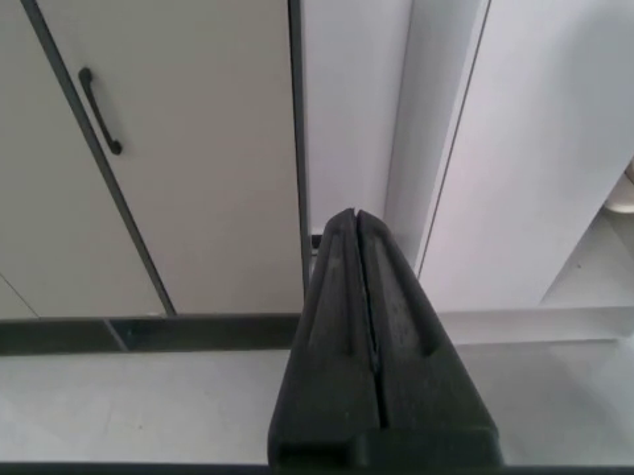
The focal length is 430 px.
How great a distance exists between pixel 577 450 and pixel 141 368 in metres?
0.86

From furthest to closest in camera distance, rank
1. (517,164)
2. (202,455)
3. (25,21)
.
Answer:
1. (202,455)
2. (517,164)
3. (25,21)

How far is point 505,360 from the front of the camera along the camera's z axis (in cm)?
90.9

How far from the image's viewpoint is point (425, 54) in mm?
596

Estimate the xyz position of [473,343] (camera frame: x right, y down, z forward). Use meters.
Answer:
(0.339, 0.231, 0.934)

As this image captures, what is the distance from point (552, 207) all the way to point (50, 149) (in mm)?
663

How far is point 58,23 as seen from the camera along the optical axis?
0.41m

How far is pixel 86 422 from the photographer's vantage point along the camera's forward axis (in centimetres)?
82.5

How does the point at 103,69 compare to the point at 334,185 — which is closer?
the point at 103,69

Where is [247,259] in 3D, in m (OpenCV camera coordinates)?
(-0.108, 0.034, 0.676)

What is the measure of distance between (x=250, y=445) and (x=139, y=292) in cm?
34.7

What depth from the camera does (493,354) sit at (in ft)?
3.01

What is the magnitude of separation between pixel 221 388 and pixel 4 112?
23.69 inches

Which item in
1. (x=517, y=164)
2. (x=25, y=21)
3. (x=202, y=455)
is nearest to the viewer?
(x=25, y=21)

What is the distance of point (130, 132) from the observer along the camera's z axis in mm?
501

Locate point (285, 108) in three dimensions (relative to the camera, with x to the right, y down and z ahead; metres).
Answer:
(-0.034, -0.140, 0.475)

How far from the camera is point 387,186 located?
3.087 ft

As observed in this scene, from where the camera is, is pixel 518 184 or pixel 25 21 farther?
pixel 518 184

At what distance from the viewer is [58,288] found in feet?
2.40

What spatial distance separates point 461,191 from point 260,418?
562 mm

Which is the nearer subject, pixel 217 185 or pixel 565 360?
pixel 217 185

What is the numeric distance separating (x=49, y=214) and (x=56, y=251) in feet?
0.27

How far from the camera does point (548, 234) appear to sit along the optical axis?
0.66 metres
